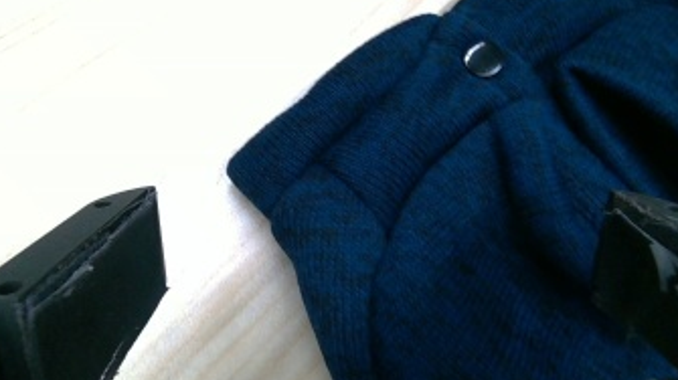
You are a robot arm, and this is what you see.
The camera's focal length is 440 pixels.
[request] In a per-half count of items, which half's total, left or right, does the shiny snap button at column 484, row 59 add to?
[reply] Right
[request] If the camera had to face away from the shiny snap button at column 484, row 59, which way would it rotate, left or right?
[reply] Left
